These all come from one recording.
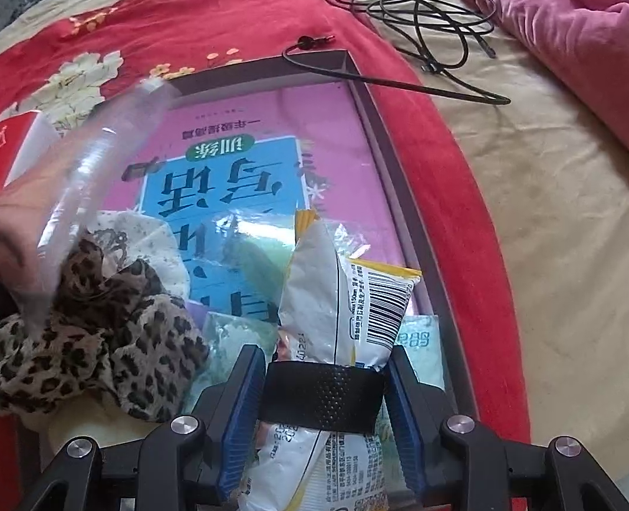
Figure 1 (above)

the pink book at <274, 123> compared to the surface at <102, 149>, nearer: The surface at <102, 149>
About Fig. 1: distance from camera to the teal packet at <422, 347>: 144mm
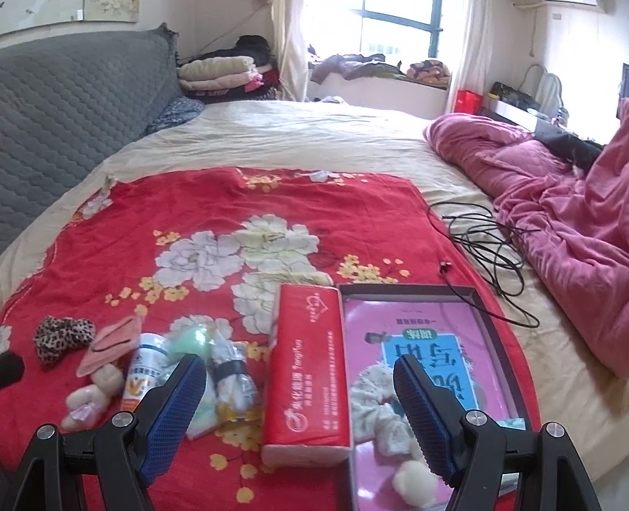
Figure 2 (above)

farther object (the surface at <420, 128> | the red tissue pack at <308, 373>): The surface at <420, 128>
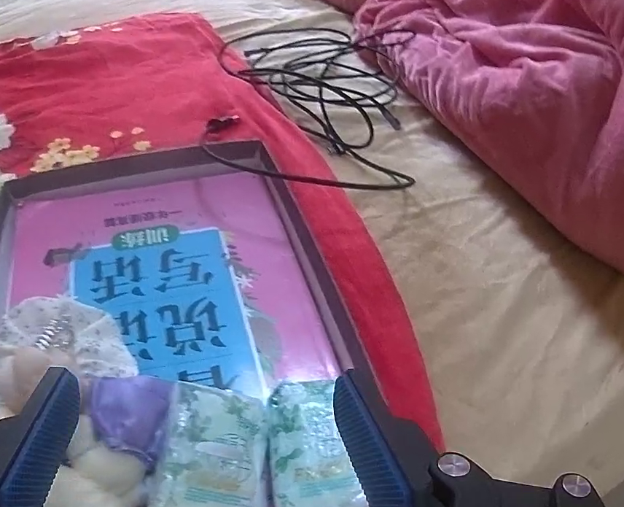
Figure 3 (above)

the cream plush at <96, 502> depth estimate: 163mm
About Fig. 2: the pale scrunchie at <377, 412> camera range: 267mm
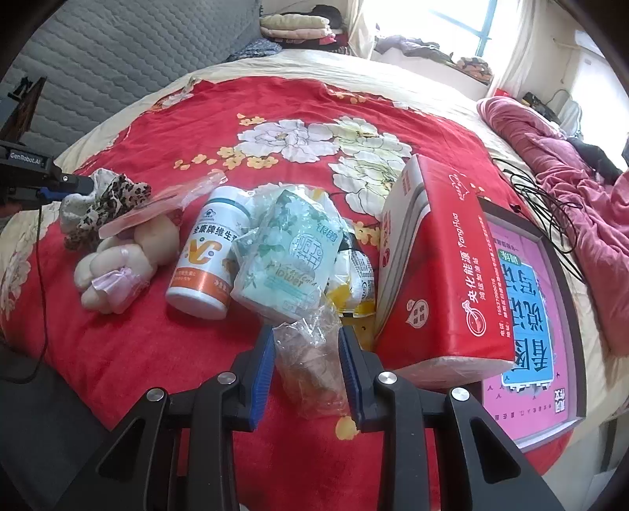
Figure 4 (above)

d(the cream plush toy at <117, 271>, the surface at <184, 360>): 82mm
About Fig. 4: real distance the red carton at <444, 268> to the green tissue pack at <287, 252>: 92mm
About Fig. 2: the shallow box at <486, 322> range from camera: 376mm
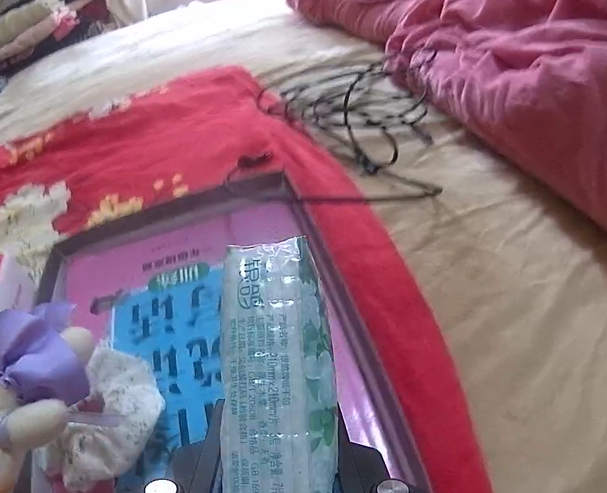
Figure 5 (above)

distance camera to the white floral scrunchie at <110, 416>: 201mm
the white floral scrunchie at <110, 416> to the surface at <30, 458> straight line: 72mm
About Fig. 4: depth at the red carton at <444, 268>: 121mm
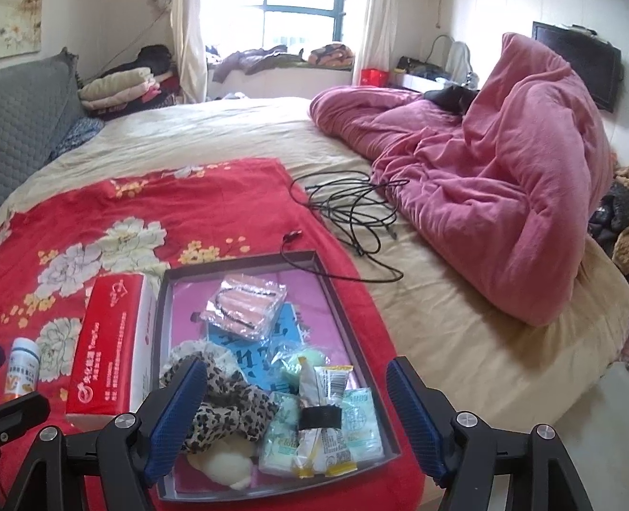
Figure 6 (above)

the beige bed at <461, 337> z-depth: 368mm
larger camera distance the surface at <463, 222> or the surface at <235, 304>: The surface at <463, 222>
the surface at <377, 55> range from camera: 2521mm
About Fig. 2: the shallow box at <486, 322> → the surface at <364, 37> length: 3509mm
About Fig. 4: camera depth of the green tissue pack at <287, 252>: 142mm
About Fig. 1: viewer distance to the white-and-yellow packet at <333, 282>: 100mm
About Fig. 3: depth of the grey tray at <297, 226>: 321mm
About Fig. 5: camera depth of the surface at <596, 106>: 254mm
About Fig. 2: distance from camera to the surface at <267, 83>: 1824mm
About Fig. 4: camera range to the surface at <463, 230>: 140mm
